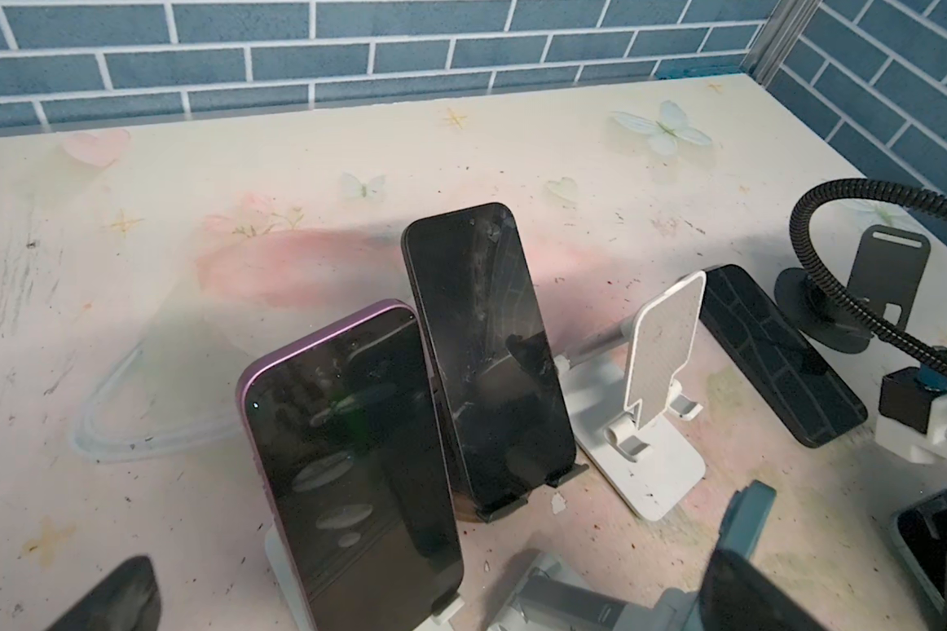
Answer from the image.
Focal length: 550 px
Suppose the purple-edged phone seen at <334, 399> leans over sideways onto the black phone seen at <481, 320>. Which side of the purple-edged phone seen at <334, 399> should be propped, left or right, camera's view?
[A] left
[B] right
B
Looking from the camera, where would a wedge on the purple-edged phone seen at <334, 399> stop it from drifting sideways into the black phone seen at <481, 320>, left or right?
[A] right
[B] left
A
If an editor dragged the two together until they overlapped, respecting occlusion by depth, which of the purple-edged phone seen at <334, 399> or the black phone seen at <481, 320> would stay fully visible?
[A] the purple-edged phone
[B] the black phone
A
